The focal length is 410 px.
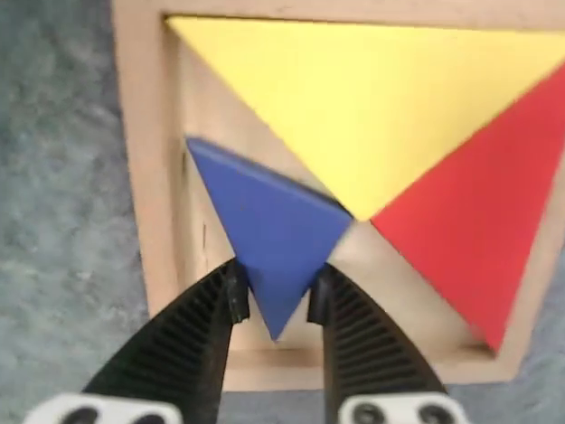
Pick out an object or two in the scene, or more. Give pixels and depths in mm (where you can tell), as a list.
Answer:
- dark blue triangle (265, 233): 118 mm
- tray (144, 174): 107 mm
- red triangle (464, 230)
- yellow triangle (375, 102)

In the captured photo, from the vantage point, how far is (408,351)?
0.296ft

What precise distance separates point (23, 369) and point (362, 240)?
122 mm

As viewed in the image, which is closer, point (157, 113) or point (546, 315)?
point (157, 113)

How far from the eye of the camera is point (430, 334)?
0.490 feet

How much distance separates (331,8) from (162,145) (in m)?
0.053

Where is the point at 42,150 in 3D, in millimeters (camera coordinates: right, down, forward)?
(-65, -17, 111)

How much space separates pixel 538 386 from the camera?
175 millimetres

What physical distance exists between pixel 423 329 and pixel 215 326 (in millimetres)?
84

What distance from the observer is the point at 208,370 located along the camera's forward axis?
8.8cm

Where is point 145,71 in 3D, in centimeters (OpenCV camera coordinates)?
(-3.3, -3.3, 9.8)

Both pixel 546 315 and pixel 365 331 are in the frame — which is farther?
pixel 546 315

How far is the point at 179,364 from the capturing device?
0.283 feet

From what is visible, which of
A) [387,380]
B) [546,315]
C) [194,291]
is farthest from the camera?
[546,315]

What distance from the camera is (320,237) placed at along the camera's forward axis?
11.9 cm

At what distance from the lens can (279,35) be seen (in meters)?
0.101

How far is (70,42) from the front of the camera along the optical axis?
4.03 inches

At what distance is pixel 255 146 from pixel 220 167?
1.2 cm
